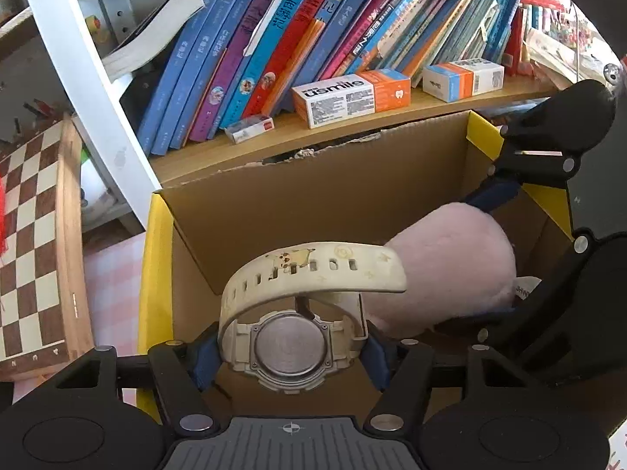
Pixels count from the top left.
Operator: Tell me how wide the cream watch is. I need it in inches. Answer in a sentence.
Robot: The real width of the cream watch is roughly 2.1 in.
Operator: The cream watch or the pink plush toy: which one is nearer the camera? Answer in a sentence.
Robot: In the depth comparison of the cream watch and the pink plush toy, the closer one is the cream watch.
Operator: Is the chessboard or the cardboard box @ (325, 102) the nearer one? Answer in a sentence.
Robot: In the depth comparison of the chessboard and the cardboard box @ (325, 102), the closer one is the chessboard.
